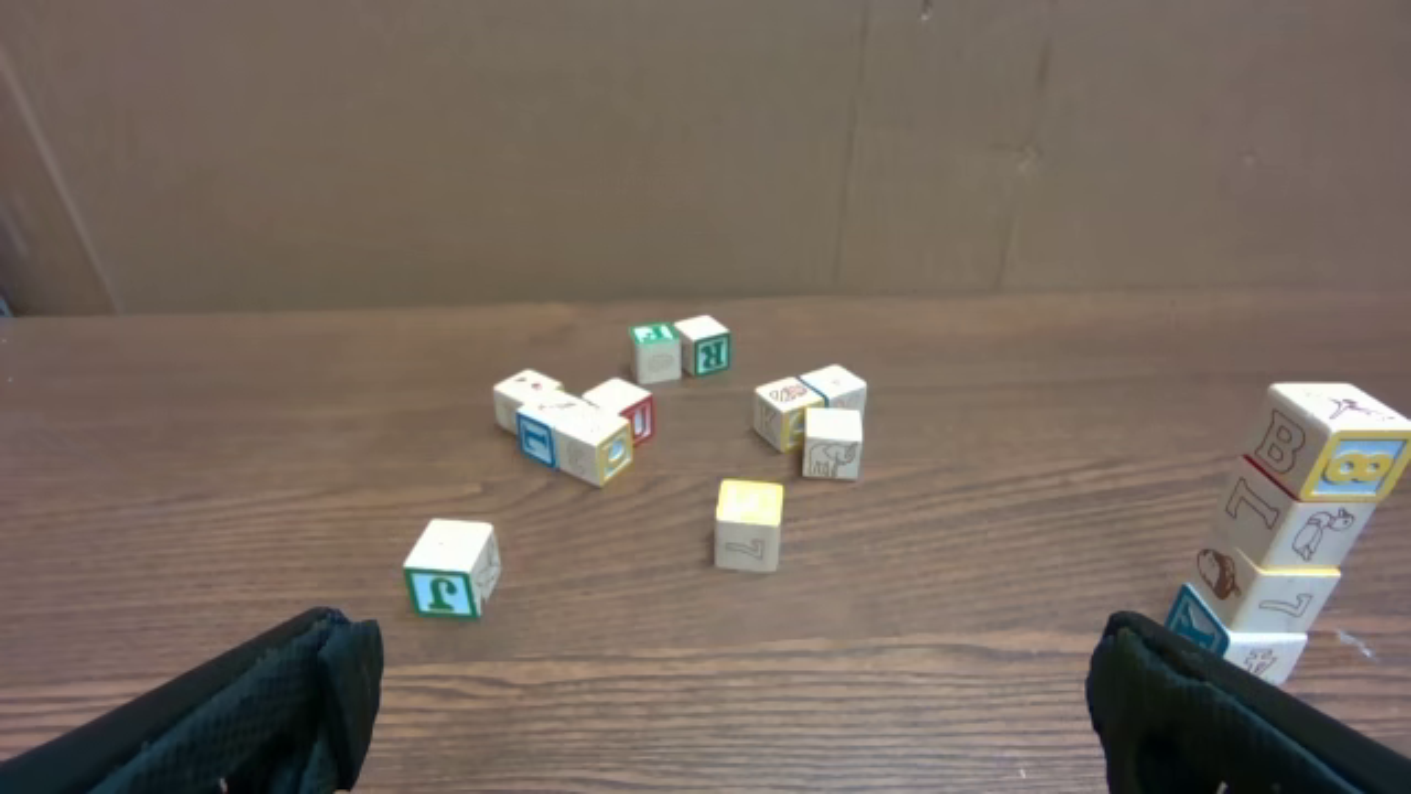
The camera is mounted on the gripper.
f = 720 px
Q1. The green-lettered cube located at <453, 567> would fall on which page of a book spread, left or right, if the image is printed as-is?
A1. left

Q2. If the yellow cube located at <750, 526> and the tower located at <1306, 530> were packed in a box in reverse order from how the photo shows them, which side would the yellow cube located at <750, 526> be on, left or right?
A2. right

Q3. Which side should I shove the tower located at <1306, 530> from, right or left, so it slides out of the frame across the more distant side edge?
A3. right

